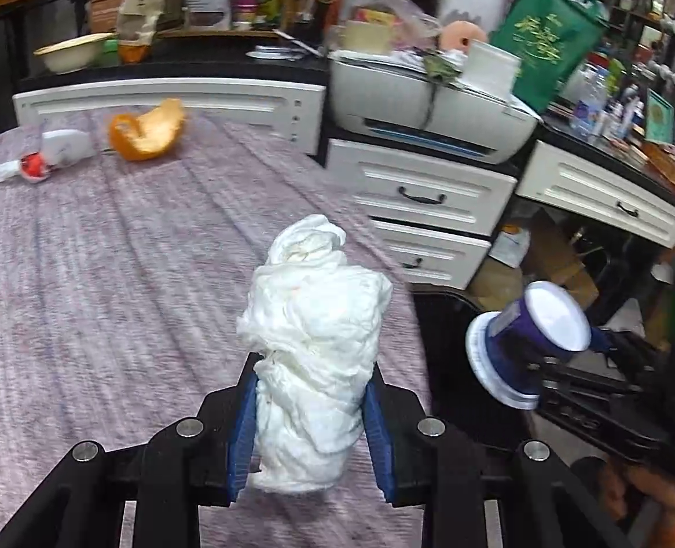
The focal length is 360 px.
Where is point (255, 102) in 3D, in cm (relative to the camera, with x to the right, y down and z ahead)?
(-15.1, -32.4, 60.3)

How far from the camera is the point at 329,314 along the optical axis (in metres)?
0.100

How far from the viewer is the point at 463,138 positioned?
24.57 inches

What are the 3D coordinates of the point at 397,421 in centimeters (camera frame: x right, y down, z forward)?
(1.5, 3.6, 8.1)

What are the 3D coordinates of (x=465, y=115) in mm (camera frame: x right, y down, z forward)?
(240, -289, 578)

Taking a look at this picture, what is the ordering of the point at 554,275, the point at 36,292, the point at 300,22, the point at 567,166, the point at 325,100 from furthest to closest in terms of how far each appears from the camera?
the point at 554,275, the point at 300,22, the point at 567,166, the point at 325,100, the point at 36,292

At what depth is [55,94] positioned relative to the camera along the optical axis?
0.532 m

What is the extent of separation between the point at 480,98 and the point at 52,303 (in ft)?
2.211

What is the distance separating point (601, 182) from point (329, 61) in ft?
2.345

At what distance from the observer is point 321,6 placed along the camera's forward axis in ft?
2.377

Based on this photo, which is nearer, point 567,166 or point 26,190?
point 26,190

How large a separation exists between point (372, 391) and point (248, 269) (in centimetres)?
17.2

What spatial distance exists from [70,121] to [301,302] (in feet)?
1.821

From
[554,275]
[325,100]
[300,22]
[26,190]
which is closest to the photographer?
[26,190]

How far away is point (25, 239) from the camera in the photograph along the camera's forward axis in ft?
0.728

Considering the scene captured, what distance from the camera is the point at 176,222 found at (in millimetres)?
268

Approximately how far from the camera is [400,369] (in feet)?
0.684

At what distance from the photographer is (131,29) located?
51.7 cm

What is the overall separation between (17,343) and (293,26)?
903mm

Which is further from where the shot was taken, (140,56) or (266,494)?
(140,56)

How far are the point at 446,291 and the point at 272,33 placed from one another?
2.111ft

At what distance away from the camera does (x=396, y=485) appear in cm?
6.3

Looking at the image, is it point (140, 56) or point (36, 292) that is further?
point (140, 56)
